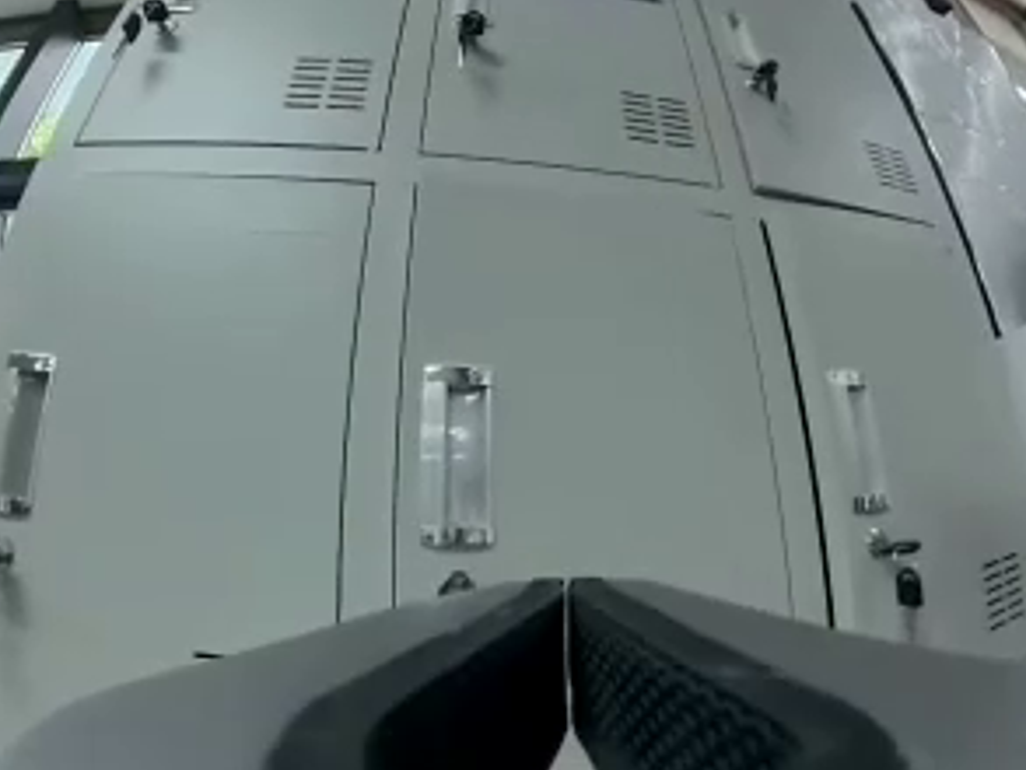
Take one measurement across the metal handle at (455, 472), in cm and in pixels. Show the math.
Actual size ~ 11.0 cm
Edge pixels: (455, 365), (455, 551)
Size in the image = 551 - 365 = 186 px
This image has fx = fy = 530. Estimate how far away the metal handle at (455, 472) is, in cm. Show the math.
Depth = focal length * actual size / size in the image = 530 * 11.0 / 186 = 31.3 cm
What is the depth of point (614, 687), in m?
0.088
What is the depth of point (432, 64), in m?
0.424
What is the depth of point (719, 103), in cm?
48.7
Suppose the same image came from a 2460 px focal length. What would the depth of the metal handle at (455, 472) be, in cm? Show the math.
Depth = focal length * actual size / size in the image = 2460 * 11.0 / 186 = 145.5 cm
